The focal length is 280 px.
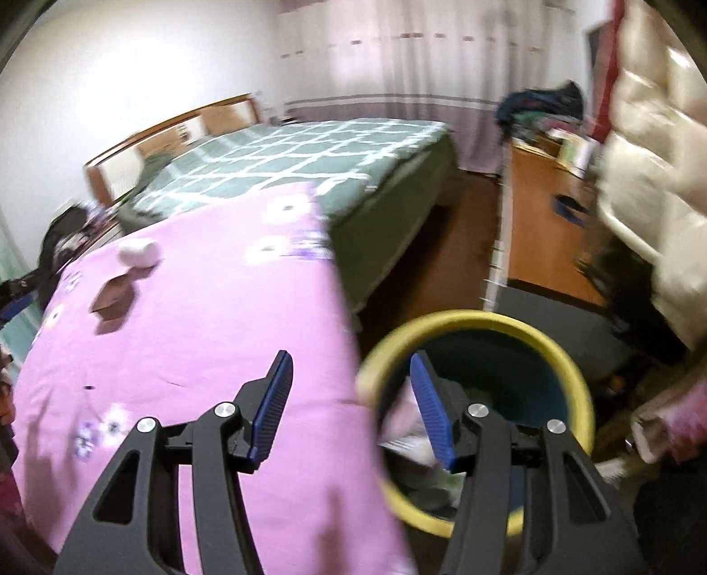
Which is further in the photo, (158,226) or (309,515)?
(158,226)

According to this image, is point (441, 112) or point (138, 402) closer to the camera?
point (138, 402)

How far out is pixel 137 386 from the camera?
192mm

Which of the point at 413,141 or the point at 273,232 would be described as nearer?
the point at 273,232

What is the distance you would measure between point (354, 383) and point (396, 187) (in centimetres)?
97.0

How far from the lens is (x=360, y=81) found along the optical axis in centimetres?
236.5

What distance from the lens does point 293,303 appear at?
0.256 m

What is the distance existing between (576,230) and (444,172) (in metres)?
1.185

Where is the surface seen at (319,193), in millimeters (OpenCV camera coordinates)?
(-105, -294, 826)

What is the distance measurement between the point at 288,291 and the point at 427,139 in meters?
1.490

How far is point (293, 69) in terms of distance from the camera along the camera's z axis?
251.5 centimetres

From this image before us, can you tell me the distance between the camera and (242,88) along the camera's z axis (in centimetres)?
224.7

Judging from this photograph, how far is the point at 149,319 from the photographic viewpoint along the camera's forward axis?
0.259m

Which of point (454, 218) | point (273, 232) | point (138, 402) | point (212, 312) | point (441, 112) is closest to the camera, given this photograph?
point (138, 402)

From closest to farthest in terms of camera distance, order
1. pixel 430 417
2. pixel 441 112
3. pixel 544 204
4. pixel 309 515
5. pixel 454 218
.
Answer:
1. pixel 430 417
2. pixel 309 515
3. pixel 544 204
4. pixel 454 218
5. pixel 441 112

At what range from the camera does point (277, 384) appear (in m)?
0.092

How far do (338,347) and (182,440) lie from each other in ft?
0.531

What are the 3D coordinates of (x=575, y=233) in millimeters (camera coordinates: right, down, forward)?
(636, -154, 589)

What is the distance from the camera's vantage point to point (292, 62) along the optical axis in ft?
8.023

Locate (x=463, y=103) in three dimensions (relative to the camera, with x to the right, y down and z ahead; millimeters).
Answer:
(1047, -1746, 2038)

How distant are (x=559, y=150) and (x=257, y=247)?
1.691 metres

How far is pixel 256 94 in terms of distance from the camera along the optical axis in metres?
2.429

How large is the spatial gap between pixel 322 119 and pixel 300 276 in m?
3.217
